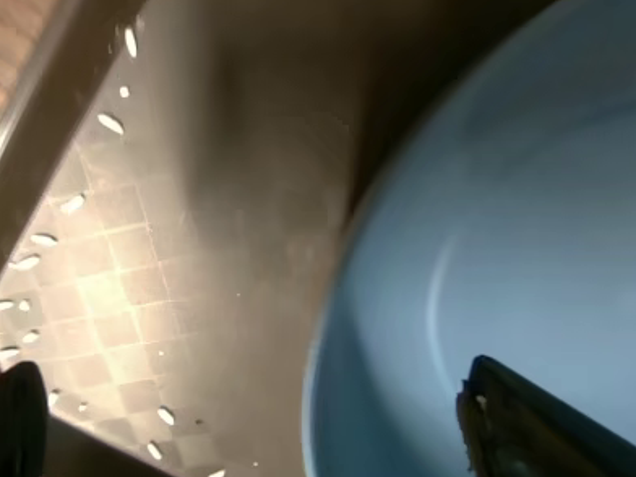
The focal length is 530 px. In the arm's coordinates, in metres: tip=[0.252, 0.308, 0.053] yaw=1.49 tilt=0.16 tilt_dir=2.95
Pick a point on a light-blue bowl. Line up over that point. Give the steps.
Light-blue bowl: pixel (558, 253)
Spot straight below the gripper: (242, 277)
Offset right in the picture ≈ 0.087 m
Offset up in the picture ≈ 0.010 m
Picture right, in the arm's axes = (cos(yaw), sin(yaw)) = (cos(1.49), sin(1.49)) = (0.081, 0.997)
Picture up, in the arm's axes = (-sin(yaw), cos(yaw)) = (-0.997, 0.081)
Move = offset right · picture right + offset up · picture up = 0.087 · (0.081, 0.997) + 0.010 · (-0.997, 0.081) = (-0.003, 0.088) m
New position = tip + move = (0.252, 0.308) + (-0.003, 0.088) = (0.249, 0.396) m
Length of the move = √((-0.003)² + 0.088²) = 0.088 m
Lined up to begin with (within 0.02 m)? 0.088 ≥ 0.02, so no
